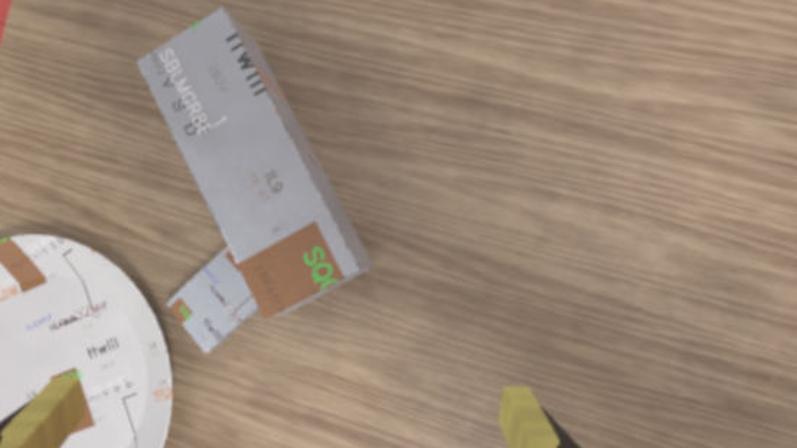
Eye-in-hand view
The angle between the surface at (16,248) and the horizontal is 37 degrees.
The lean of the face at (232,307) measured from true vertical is 90 degrees.
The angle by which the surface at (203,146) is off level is 0 degrees.
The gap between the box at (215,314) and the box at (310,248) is 0.5 centimetres.
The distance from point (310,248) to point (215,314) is 10.2 centimetres.
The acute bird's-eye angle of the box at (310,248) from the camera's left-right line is 62 degrees.
